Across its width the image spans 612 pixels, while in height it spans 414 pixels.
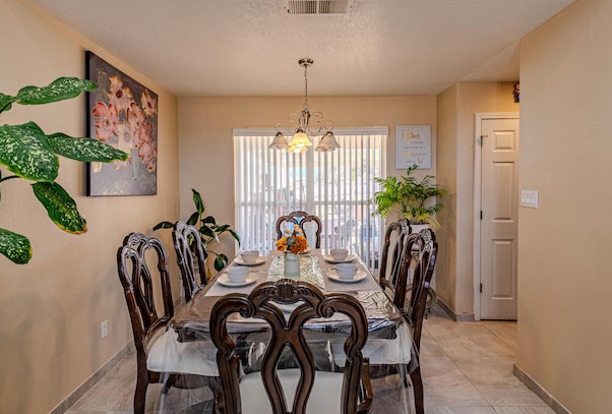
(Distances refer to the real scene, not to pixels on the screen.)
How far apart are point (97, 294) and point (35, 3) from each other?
191cm

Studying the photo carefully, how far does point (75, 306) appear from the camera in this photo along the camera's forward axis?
2.60 metres

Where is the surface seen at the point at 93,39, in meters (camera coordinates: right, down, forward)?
(-1.52, -1.19, 2.78)

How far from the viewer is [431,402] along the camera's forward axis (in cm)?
249

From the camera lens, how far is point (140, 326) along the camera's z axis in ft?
6.52

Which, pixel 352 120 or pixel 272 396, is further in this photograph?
pixel 352 120

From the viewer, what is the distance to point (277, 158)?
4648 millimetres

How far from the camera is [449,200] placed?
13.8 feet

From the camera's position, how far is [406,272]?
2.51 meters

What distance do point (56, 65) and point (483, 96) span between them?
3.66m

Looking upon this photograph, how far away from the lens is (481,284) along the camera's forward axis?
13.0ft

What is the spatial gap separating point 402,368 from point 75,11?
9.22ft

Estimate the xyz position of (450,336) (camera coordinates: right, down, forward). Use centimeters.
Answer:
(137, 122, 361)

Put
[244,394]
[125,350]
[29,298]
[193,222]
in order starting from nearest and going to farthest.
[244,394] < [29,298] < [125,350] < [193,222]

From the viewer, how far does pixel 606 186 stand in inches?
78.9

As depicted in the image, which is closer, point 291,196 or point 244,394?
point 244,394

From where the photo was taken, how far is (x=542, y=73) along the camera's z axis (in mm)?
2558

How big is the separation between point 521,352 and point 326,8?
2722mm

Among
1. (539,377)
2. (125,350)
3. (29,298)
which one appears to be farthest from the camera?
(125,350)

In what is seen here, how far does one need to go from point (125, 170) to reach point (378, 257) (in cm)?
296

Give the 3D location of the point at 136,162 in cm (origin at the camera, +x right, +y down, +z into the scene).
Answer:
(-152, -40, 348)

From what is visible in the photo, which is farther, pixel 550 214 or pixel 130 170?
pixel 130 170

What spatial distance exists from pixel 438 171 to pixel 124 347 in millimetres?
3710
